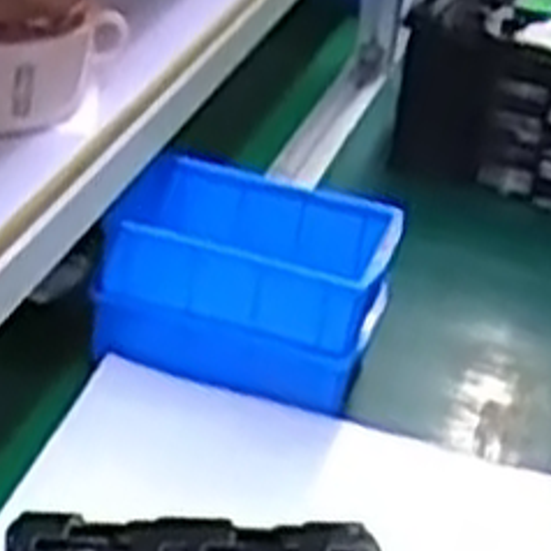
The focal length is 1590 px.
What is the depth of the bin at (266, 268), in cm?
117.9
